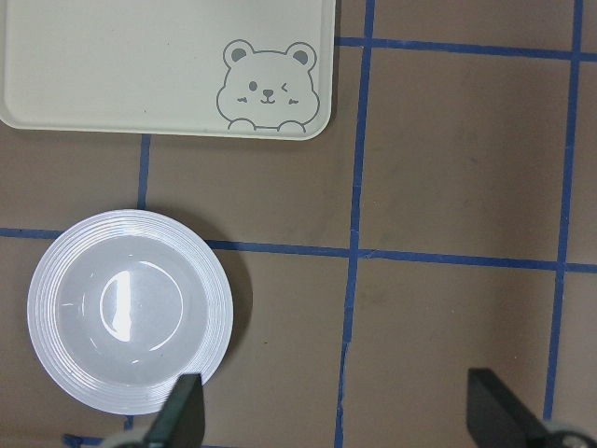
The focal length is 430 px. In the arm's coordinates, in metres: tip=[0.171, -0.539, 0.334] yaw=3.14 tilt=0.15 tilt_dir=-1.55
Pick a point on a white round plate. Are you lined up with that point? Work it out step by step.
White round plate: pixel (129, 303)
Going straight down, the gripper lands at: (313, 286)
Offset right in the image ≈ -0.210 m
Offset up in the image ≈ -0.014 m
Image right, in the arm's axes = (cos(yaw), sin(yaw)) = (cos(3.14), sin(3.14)) = (-1.000, 0.002)
Image up, in the arm's axes = (-sin(yaw), cos(yaw)) = (-0.002, -1.000)
Move = offset right · image right + offset up · image up = -0.210 · (-1.000, 0.002) + (-0.014) · (-0.002, -1.000) = (0.210, 0.014) m
Target = tip + move = (0.171, -0.539) + (0.210, 0.014) = (0.381, -0.525) m
Distance to move = √(0.210² + 0.014²) = 0.210 m
Lined up (within 0.02 m)? 0.210 ≥ 0.02, so no
